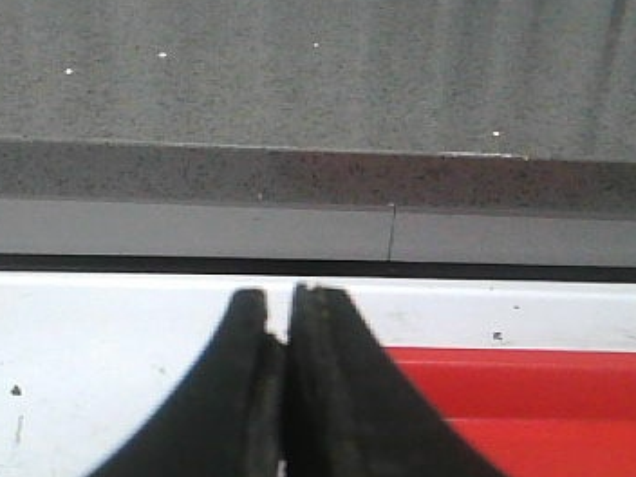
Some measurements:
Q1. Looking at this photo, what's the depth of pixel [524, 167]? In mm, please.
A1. 560 millimeters

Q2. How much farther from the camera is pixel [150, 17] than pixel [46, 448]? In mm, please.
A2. 296 millimeters

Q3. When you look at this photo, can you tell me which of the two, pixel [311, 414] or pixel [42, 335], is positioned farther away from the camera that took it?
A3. pixel [42, 335]

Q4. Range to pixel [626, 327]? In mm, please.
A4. 575 millimeters

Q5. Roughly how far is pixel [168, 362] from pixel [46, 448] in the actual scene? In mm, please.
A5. 87 millimeters

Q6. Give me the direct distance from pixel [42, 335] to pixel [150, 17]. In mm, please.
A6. 332 millimeters

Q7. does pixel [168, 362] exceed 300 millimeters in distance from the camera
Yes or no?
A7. yes

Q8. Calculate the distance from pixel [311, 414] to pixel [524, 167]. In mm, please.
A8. 485 millimeters

